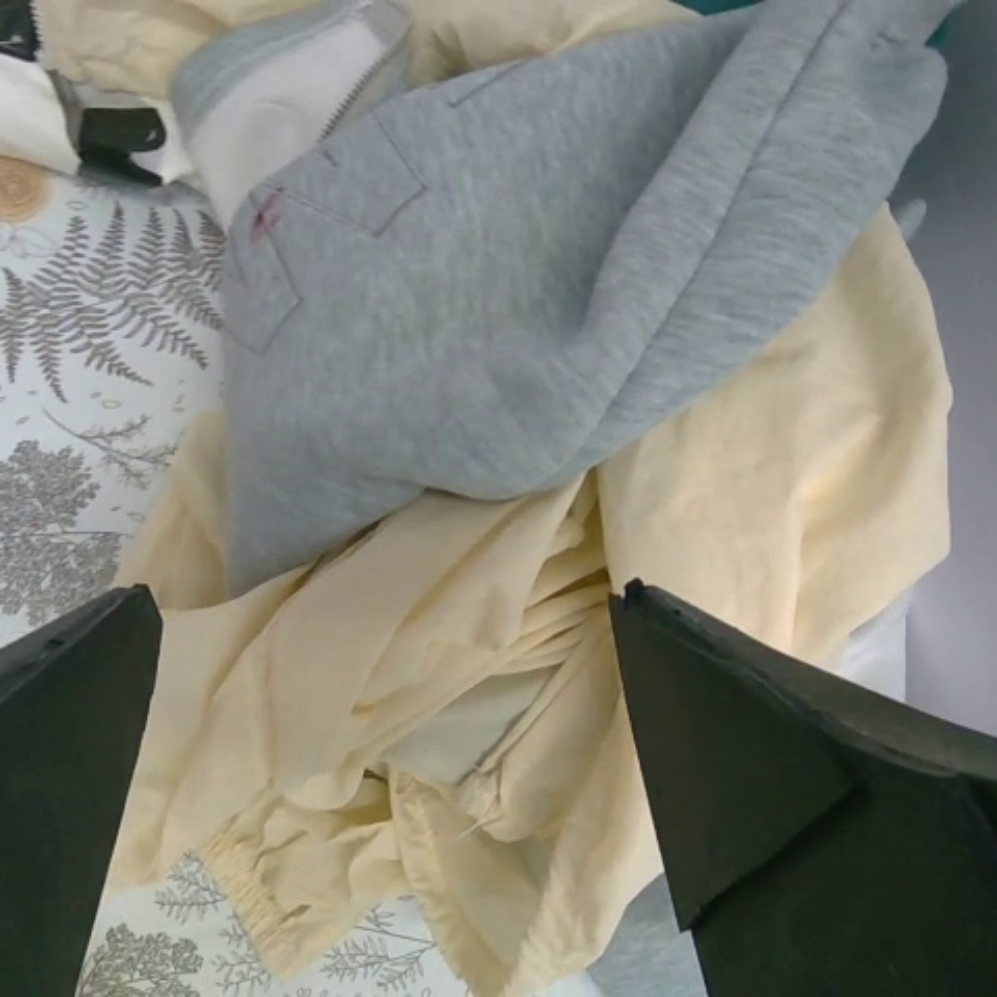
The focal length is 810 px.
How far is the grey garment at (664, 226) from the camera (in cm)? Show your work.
Real size ≈ 22.4 cm
Edges: (227, 374), (916, 142)
Apparent size = √((916 - 227)² + (374 - 142)²) = 727 px
Distance from the camera = focal length × real size / apparent size = 810 × 22.4 / 727 = 25.0 cm
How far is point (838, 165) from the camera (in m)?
0.22
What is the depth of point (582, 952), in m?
0.27
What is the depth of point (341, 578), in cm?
25.3
